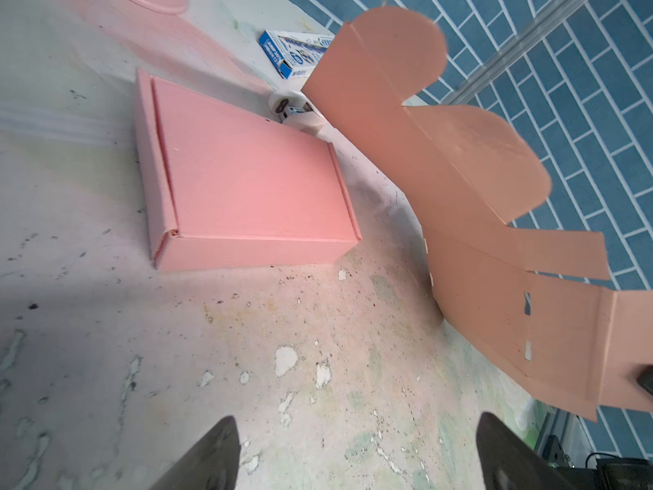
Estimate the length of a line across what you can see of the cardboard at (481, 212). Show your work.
Real size ≈ 29.9 cm
Edge pixels: (323, 57), (640, 367)
Size in the image = √((640 - 323)² + (367 - 57)²) = 443 px
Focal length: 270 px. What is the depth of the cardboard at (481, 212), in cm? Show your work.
Distance from the camera = focal length · real size / size in the image = 270 · 29.9 / 443 = 18.2 cm
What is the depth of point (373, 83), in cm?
19.6
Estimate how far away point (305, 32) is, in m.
0.408
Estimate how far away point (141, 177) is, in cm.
18.2
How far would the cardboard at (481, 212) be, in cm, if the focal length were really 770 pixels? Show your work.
Distance from the camera = focal length · real size / size in the image = 770 · 29.9 / 443 = 52.0 cm
